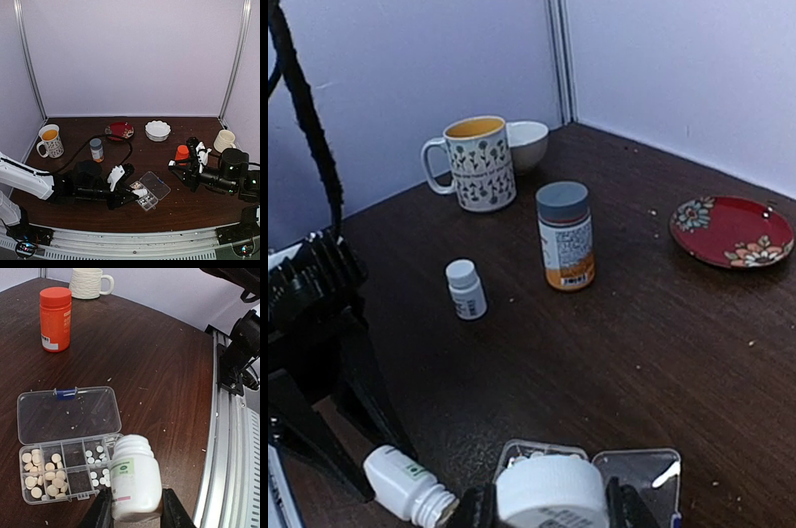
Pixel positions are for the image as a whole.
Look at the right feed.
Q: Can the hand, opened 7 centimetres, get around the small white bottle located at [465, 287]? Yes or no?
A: Yes
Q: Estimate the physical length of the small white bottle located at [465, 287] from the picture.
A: 6.5 centimetres
